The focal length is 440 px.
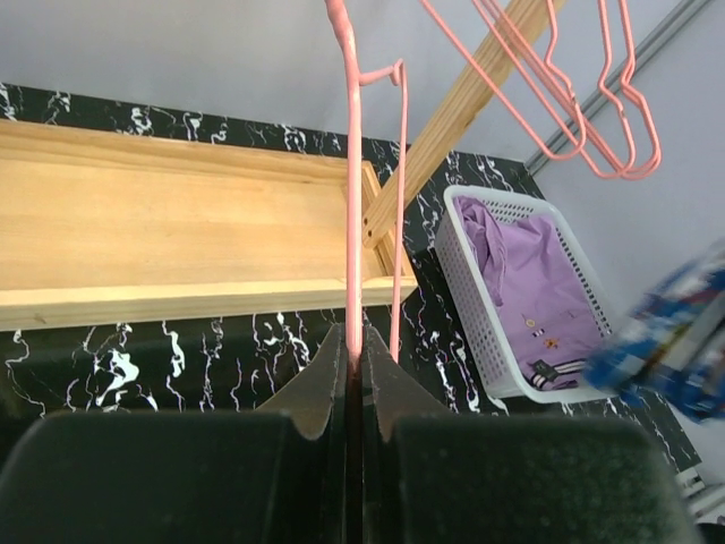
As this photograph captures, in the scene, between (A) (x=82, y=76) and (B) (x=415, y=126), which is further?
(B) (x=415, y=126)

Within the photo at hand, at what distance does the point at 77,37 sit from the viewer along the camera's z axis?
549mm

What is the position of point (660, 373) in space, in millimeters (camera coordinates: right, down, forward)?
(328, 108, 483)

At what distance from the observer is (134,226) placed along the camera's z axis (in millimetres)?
533

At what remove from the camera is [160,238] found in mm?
539

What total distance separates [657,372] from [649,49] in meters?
0.669

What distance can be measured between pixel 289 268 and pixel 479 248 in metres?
0.285

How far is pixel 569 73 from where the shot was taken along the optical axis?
849 millimetres

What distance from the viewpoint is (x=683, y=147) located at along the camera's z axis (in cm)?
79.3

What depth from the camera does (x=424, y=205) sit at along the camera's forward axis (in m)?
0.807

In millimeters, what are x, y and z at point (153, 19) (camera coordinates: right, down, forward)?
(-268, -326, 555)

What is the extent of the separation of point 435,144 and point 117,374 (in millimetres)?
433

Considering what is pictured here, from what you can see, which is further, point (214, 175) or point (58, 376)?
point (214, 175)

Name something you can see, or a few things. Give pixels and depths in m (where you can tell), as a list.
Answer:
- blue trousers (680, 340): 0.475 m
- empty pink hanger (352, 170)
- basket (476, 295): 0.607 m
- lilac trousers (532, 272): 0.750 m

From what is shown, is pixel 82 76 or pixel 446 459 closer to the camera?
pixel 446 459

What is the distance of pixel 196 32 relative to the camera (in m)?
0.584

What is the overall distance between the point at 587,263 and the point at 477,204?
0.226m

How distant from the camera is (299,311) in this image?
0.575 m
